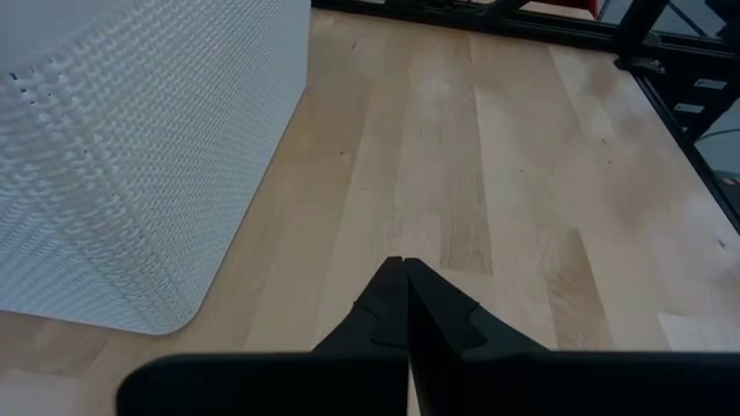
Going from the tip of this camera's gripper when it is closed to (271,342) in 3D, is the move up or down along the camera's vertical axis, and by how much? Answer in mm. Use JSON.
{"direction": "down", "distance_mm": 64}

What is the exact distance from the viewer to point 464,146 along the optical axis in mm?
397

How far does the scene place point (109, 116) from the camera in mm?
127

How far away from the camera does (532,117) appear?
1.476 ft

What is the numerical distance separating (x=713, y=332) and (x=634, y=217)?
112 millimetres

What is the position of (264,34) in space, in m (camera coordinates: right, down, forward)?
(-0.075, -0.123, 0.257)

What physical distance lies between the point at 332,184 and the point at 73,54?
9.31 inches

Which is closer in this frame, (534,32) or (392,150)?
(392,150)

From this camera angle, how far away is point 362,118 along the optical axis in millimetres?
410

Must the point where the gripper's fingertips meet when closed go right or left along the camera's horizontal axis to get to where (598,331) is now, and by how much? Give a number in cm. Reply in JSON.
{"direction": "right", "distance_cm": 15.3}

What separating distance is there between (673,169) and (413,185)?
302mm

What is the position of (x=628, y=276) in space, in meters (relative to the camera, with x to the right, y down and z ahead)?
(0.209, 0.053, 0.304)

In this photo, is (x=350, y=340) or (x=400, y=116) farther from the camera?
(x=400, y=116)

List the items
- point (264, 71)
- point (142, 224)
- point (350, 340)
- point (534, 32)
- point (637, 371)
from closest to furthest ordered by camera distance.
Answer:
point (637, 371), point (350, 340), point (142, 224), point (264, 71), point (534, 32)

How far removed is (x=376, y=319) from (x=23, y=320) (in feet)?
0.908

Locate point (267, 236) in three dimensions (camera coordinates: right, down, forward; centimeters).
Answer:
(-8.2, 1.9, 29.3)

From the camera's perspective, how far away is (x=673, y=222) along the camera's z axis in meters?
0.353

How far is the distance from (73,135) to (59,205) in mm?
29

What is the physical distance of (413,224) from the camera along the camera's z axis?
0.316 meters

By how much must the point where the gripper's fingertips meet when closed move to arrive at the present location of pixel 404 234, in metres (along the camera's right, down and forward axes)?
(0.016, -0.001, 0.199)

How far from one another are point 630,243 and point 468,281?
163 millimetres

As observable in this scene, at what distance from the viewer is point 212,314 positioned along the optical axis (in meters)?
0.246

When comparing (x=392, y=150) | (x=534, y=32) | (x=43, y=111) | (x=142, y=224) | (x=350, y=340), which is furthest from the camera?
(x=534, y=32)

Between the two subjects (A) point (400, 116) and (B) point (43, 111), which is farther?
(A) point (400, 116)

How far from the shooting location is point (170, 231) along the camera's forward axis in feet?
0.610

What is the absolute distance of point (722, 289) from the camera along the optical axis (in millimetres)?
305

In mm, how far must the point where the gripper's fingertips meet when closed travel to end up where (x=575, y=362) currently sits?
75
